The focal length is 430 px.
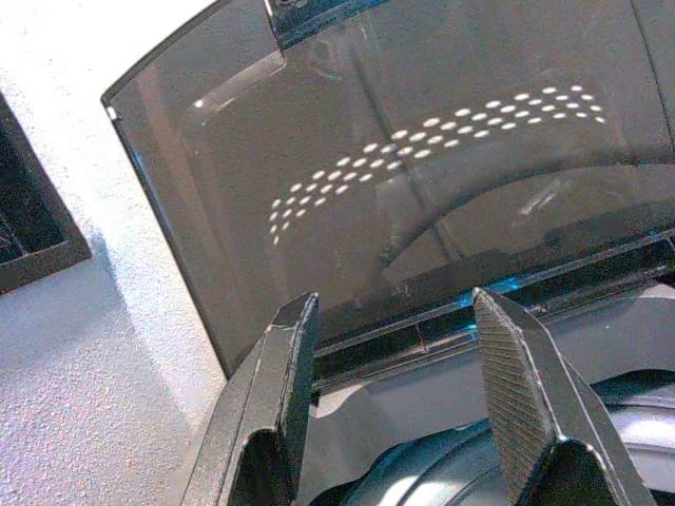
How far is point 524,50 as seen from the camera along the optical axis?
1.027ft

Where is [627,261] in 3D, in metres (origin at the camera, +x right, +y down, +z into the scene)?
(0.229, 0.009, 0.338)

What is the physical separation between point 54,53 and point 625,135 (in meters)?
0.57

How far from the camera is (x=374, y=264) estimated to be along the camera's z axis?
363 mm

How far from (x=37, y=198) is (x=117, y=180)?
0.285ft

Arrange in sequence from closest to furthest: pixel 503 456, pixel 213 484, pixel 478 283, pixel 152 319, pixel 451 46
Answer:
1. pixel 213 484
2. pixel 503 456
3. pixel 451 46
4. pixel 478 283
5. pixel 152 319

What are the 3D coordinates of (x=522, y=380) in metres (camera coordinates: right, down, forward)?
(0.033, 0.024, 0.077)

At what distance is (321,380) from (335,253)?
0.11 meters

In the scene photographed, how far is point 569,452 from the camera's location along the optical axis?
0.216 feet

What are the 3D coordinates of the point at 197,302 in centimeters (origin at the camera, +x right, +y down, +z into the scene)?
(-12.3, 4.4, 36.7)

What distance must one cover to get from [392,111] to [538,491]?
0.969 feet

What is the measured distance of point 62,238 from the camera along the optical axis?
0.46 m

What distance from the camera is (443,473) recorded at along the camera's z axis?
0.41 metres

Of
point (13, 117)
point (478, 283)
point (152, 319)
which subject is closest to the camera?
point (478, 283)

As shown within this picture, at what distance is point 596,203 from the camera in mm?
345

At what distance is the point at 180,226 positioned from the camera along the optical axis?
35.5cm

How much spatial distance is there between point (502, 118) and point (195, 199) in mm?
253

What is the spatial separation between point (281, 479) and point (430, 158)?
0.988 feet

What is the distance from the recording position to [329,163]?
0.34 meters

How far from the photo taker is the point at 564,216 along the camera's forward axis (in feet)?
1.15

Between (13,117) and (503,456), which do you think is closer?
(503,456)

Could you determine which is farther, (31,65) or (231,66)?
(31,65)

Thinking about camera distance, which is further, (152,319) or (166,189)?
(152,319)
